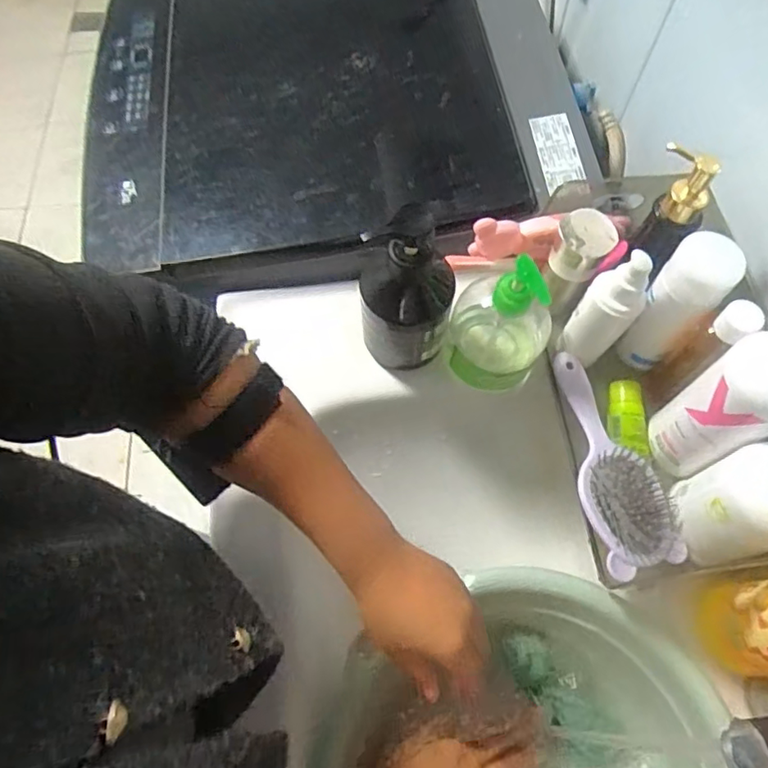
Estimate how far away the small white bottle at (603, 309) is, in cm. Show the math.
Opposite edges: (645, 252), (574, 359)
True span across the view ≈ 10.3 cm
Apparent span = √((645 - 574)² + (359 - 252)²) = 128 px
Focal length ≈ 580 px
Distance = focal length · true span / apparent span = 580 · 10.3 / 128 = 46.7 cm
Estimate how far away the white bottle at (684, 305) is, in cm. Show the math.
Opposite edges: (731, 239), (624, 363)
True span across the view ≈ 13.6 cm
Apparent span = √((731 - 624)² + (363 - 239)²) = 164 px
Distance = focal length · true span / apparent span = 580 · 13.6 / 164 = 48.1 cm
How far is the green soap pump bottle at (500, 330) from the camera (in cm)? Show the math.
Opposite edges: (518, 256), (518, 385)
True span across the view ≈ 10.8 cm
Apparent span = 385 - 256 = 129 px
Distance = focal length · true span / apparent span = 580 · 10.8 / 129 = 48.6 cm
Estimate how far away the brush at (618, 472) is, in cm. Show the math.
Opposite edges: (565, 351), (650, 567)
True span across the view ≈ 19.0 cm
Apparent span = √((650 - 565)² + (567 - 351)²) = 232 px
Distance = focal length · true span / apparent span = 580 · 19.0 / 232 = 47.5 cm
